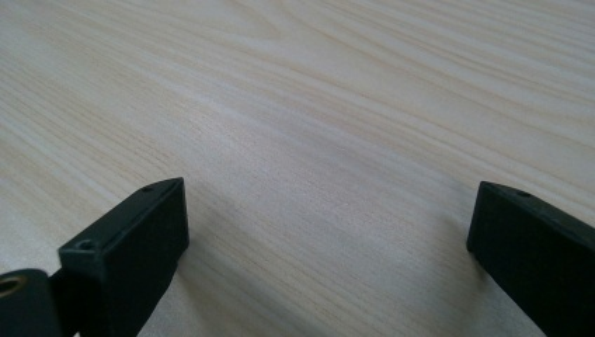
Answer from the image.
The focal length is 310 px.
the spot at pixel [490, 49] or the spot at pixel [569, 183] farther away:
The spot at pixel [490, 49].
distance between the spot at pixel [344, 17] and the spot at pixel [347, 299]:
12.8cm.
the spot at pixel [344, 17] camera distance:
15.0cm.
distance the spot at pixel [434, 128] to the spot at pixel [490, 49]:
5.6cm.
